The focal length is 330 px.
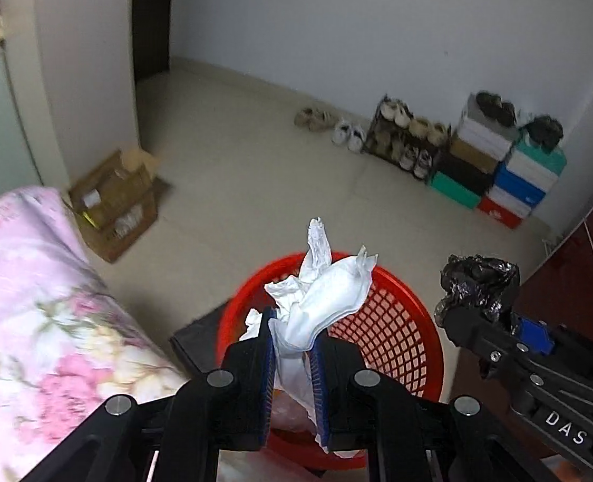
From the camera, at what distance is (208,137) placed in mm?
1531

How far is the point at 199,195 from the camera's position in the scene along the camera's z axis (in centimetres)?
126.6

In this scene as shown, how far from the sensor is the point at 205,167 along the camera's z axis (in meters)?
1.380

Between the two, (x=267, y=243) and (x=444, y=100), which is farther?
(x=444, y=100)

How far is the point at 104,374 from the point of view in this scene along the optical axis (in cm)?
19.0

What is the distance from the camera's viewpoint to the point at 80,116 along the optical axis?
2.457 feet

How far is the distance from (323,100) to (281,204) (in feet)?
2.981

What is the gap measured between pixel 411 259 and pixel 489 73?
106.4cm

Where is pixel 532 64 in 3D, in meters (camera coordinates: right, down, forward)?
(1.193, -0.880, 1.129)

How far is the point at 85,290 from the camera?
0.776 feet

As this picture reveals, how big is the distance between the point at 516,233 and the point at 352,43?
1412 mm

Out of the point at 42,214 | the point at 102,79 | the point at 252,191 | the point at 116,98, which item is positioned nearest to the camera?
the point at 42,214

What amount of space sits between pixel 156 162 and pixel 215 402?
1.084 meters

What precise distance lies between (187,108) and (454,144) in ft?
4.783

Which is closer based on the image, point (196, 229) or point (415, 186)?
point (196, 229)

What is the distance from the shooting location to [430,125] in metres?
1.484

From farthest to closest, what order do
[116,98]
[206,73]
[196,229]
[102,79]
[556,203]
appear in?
[206,73]
[556,203]
[196,229]
[116,98]
[102,79]

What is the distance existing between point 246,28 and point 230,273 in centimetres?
154.2

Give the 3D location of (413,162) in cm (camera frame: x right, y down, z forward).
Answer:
(61.0, -40.8, 158.3)

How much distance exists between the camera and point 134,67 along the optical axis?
174.4cm

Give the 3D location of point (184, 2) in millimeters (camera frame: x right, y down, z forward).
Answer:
(-742, -1600, 1652)

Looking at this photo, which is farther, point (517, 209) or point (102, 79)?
point (517, 209)

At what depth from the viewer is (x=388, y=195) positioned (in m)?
1.499
